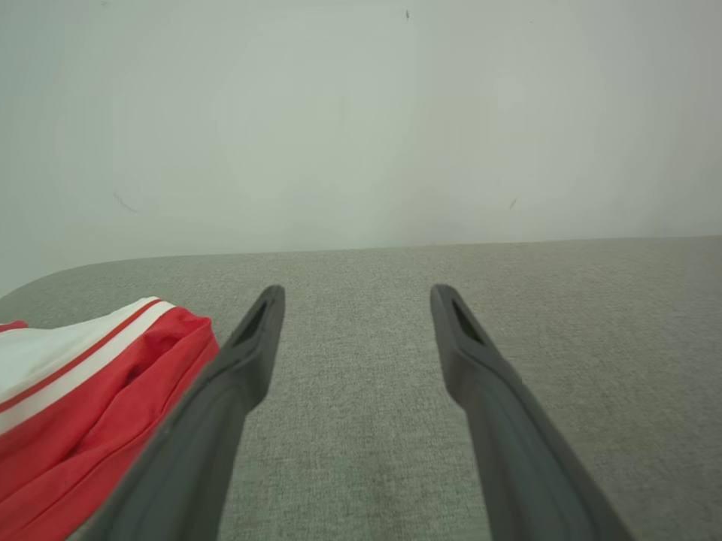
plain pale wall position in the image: 353,112
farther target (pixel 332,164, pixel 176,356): pixel 332,164
